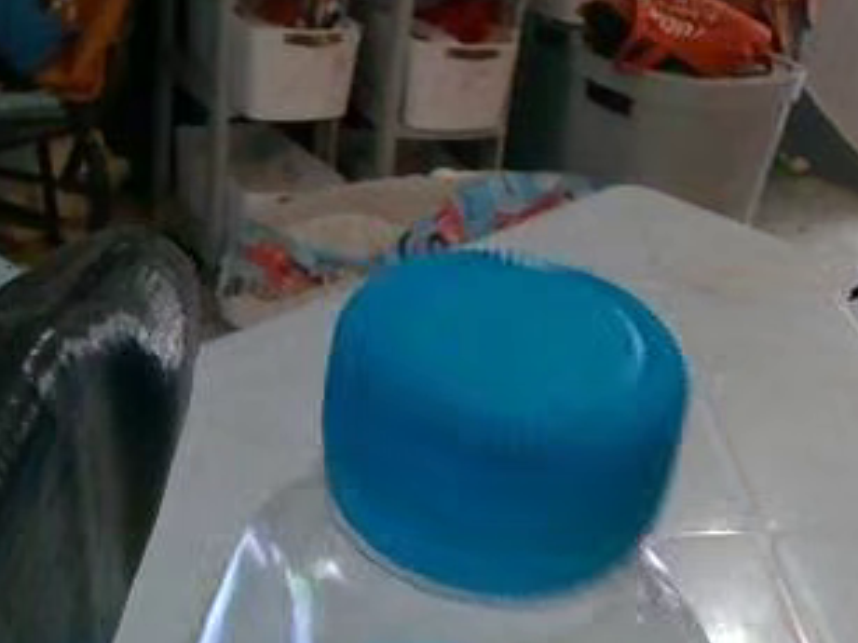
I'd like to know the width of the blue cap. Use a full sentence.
The true width of the blue cap is 2.6 cm.
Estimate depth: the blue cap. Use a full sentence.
The distance from the camera to the blue cap is 7.7 cm.
